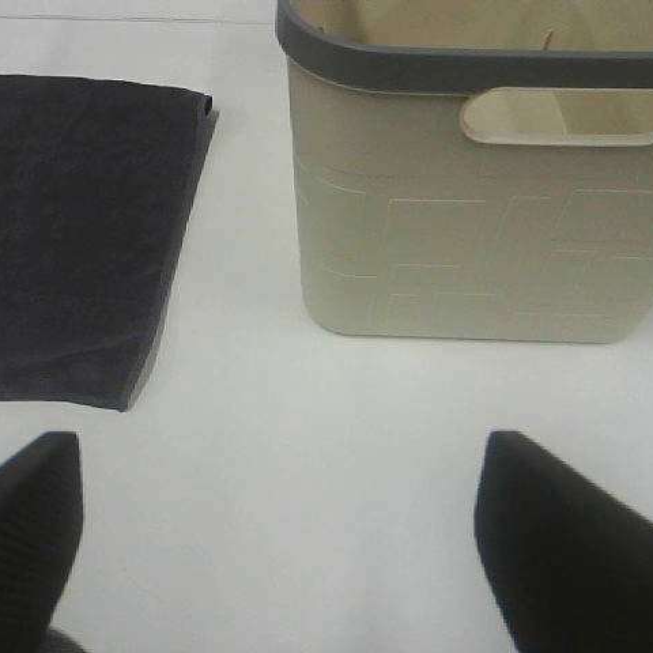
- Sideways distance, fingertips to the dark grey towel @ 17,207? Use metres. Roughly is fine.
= left: 0.19
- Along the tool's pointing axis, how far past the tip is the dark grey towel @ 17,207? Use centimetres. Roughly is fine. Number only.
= 41
